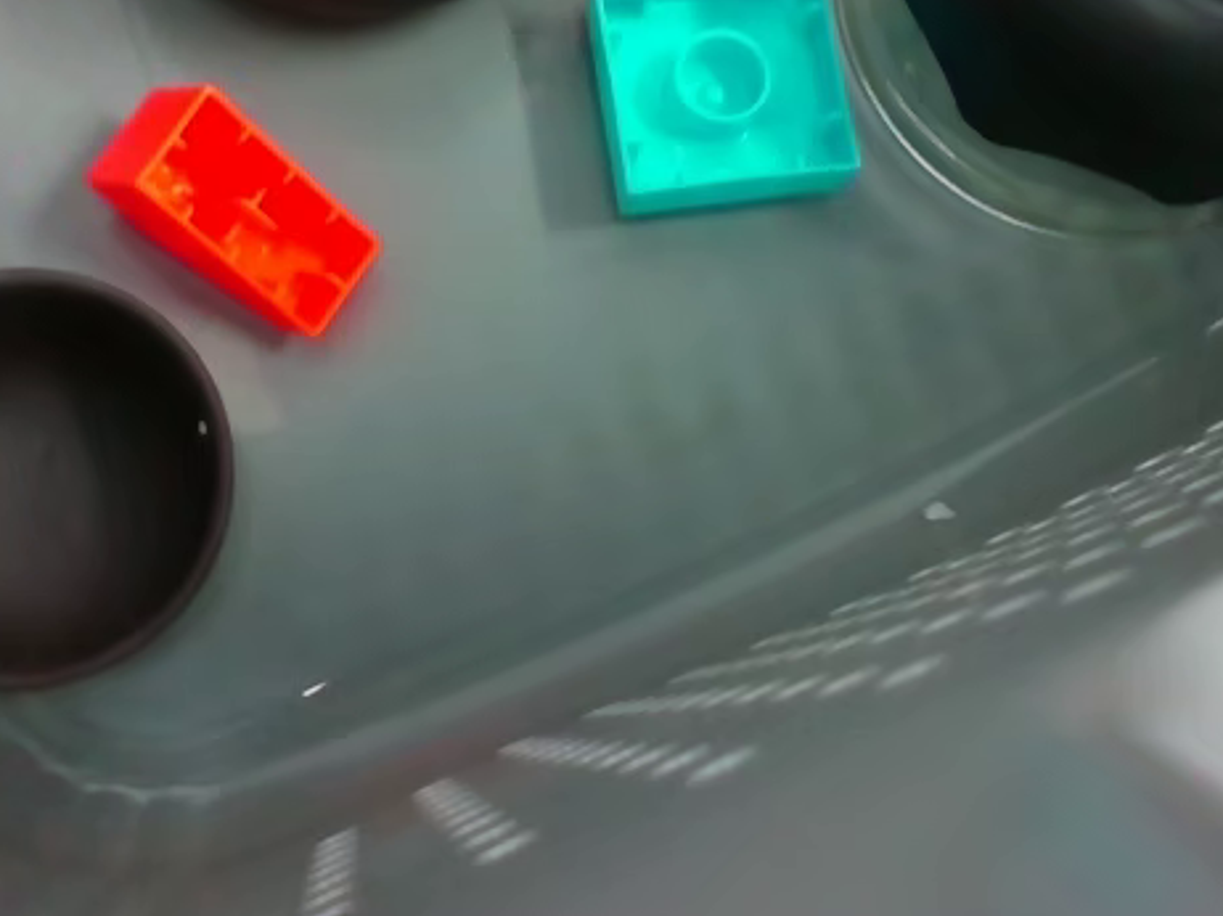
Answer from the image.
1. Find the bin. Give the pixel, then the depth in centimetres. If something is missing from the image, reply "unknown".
(543, 435), 21.3 cm
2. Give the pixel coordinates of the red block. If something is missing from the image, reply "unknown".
(236, 210)
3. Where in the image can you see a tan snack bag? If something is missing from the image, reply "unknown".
unknown
